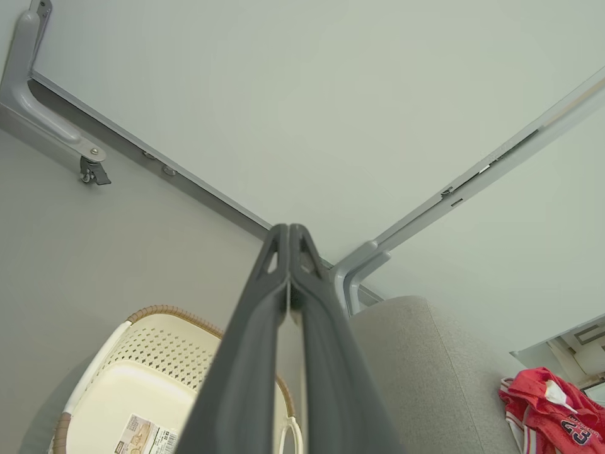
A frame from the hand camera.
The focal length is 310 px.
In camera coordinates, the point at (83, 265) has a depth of 20.5 in.
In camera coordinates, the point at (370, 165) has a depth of 30.6 in.
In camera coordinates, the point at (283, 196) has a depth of 32.4 in.
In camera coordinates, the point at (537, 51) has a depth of 24.9 in.
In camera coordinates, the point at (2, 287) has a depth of 16.3 in.
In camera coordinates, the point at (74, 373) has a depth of 16.7 in.
